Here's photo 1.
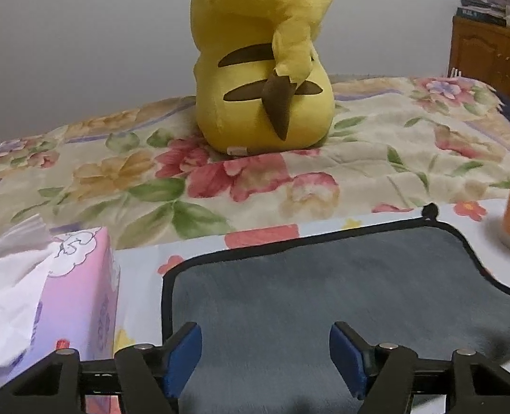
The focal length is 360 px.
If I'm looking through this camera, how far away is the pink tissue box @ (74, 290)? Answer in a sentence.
It's roughly 22.1 cm from the lens.
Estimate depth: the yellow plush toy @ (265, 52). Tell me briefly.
Estimated at 48.1 cm.
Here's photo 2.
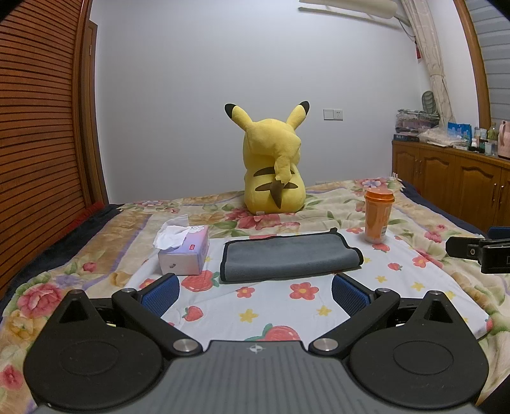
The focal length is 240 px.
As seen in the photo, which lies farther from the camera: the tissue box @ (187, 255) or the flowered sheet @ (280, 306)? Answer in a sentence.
It's the tissue box.
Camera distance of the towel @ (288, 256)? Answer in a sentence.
It's 50.7 cm away.
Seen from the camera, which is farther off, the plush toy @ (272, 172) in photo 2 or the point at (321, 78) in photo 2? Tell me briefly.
The point at (321, 78) in photo 2, I'd say.
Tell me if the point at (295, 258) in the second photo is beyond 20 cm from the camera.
yes
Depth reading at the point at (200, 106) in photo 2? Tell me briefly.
159.0 cm or so.
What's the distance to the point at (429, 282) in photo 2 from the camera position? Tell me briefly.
About 37.3 cm.
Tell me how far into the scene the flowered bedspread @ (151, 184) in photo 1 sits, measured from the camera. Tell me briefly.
Somewhere near 49.2 cm.
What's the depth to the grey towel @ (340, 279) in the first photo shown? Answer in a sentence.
Its depth is about 28.7 cm.
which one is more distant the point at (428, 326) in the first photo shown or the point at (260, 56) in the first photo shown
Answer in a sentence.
The point at (260, 56) in the first photo shown is farther.
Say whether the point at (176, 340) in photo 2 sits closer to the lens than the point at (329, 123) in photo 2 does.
yes
